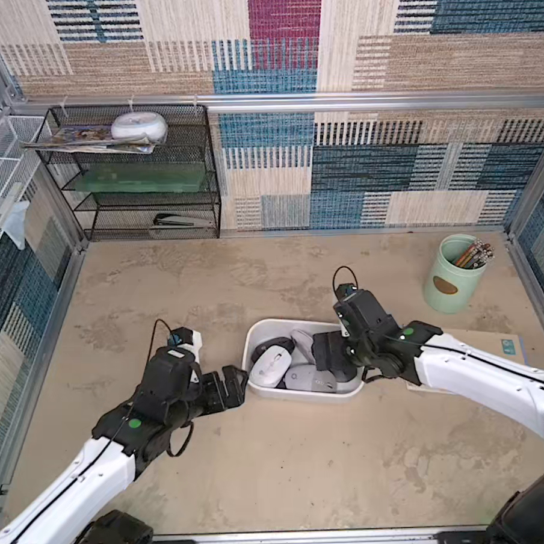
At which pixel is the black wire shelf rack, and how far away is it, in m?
(112, 201), 1.171 m
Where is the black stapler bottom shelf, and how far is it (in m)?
(177, 219), 1.116 m
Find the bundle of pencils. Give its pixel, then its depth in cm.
(478, 254), 94.1 cm
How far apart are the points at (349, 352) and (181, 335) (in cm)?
28.1
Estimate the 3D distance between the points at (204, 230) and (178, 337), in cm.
40.4
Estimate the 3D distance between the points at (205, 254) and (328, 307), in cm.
35.8
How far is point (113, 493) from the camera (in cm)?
54.0
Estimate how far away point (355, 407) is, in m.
0.93
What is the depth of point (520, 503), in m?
0.61
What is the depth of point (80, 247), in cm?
122.8
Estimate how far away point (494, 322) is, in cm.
104.3
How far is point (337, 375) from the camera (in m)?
0.95
